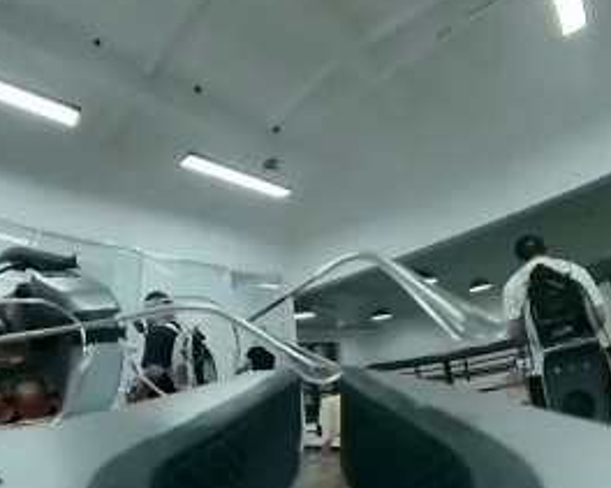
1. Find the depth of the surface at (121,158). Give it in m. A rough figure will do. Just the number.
4.0
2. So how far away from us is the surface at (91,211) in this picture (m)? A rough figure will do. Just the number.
3.6
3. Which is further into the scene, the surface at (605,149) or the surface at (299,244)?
surface at (299,244)
